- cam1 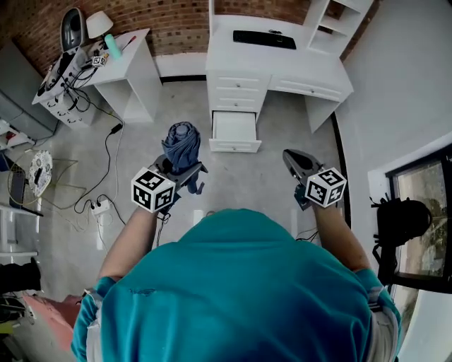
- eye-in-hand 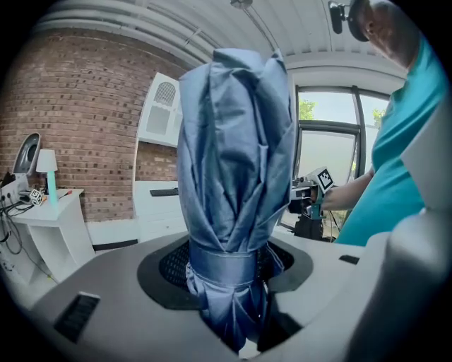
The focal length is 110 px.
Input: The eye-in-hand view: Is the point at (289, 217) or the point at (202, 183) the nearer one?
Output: the point at (202, 183)
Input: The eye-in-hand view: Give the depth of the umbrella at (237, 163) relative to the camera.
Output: about 6.7 centimetres
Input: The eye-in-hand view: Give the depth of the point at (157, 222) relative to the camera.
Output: about 64.4 centimetres
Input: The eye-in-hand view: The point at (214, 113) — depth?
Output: about 6.3 centimetres
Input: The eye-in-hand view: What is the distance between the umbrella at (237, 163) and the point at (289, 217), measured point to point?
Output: about 171.5 centimetres
